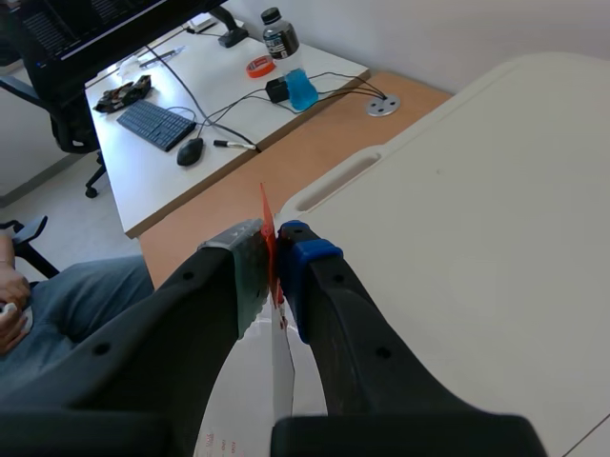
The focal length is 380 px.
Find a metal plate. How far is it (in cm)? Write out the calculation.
Pixel: (377, 109)
Endpoints: (366, 110), (399, 101)
Size in pixels = √((399 − 366)² + (110 − 101)²) = 34 px
Physical size ≈ 7.3 cm
Distance from the camera = focal length × physical size ÷ size in pixels = 380 × 7.3 ÷ 34 = 81.6 cm
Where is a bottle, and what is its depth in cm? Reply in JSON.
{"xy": [280, 38], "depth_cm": 76.4}
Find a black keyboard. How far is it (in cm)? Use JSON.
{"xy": [155, 124], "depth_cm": 108.6}
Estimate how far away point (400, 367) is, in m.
0.06
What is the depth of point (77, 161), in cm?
285.4
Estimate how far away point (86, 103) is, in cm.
210.9
